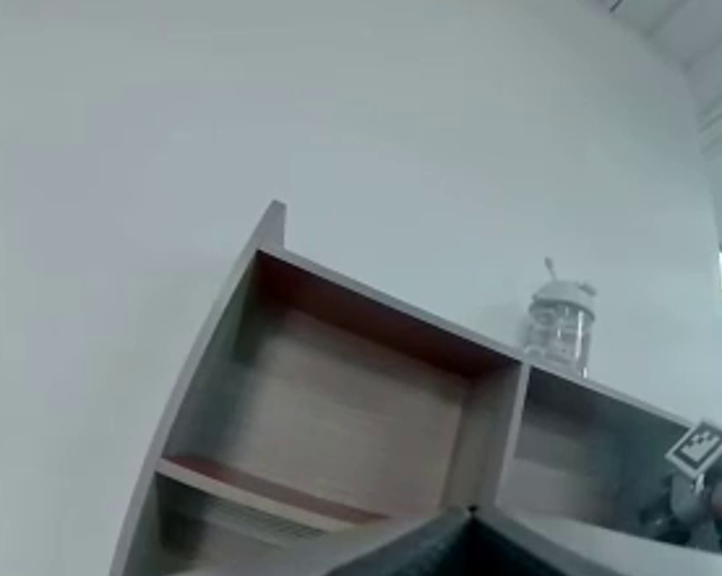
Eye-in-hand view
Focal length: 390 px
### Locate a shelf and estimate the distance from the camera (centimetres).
x=334, y=402, 47.3 cm

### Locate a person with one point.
not visible

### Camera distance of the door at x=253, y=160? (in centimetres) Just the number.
door not visible

